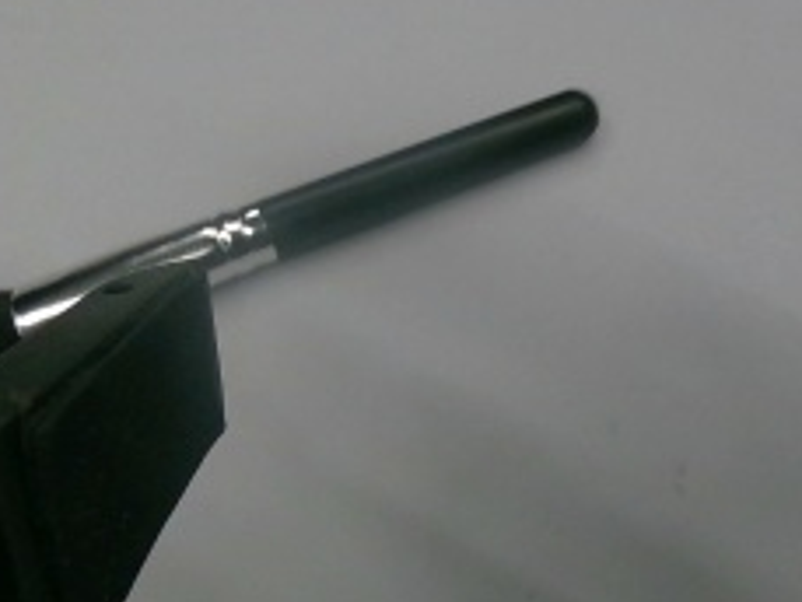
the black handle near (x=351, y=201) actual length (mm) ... 70
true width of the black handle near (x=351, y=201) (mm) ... 11
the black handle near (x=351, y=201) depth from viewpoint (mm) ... 148
